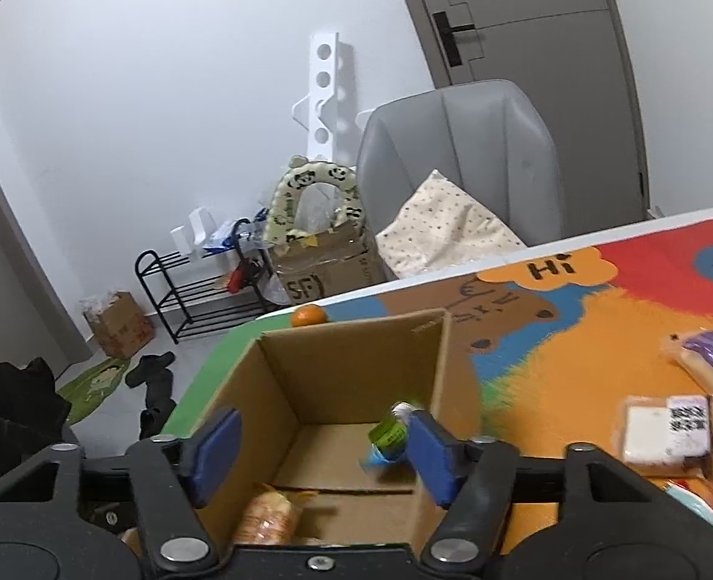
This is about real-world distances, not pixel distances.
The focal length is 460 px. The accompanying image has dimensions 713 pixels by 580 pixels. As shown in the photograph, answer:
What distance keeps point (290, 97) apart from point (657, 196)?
167.4 centimetres

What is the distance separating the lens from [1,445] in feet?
1.79

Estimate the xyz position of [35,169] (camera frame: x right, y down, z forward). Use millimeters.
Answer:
(-1820, -723, 2120)

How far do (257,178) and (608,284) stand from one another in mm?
1829

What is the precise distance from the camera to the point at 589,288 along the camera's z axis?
0.45 m

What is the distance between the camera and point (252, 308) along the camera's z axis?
7.534 ft

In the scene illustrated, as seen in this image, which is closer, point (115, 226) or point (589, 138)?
point (589, 138)

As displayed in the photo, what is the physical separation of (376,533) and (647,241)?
1.505 feet

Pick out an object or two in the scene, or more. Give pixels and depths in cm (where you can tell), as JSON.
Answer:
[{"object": "open cardboard box", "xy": [351, 358], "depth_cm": 34.2}, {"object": "orange", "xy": [308, 316]}, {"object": "blue-green snack packet", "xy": [388, 438], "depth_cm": 30.6}]

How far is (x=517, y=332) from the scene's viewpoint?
16.84 inches

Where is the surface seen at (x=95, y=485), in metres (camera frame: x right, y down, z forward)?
(-0.053, 0.040, 0.078)

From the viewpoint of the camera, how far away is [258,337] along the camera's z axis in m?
0.36

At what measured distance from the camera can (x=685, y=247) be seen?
446 millimetres

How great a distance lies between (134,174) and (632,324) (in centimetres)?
228.7

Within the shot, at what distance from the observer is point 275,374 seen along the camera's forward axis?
372mm

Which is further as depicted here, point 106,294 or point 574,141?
point 106,294

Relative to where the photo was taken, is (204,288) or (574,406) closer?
(574,406)

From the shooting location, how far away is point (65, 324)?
8.028 ft
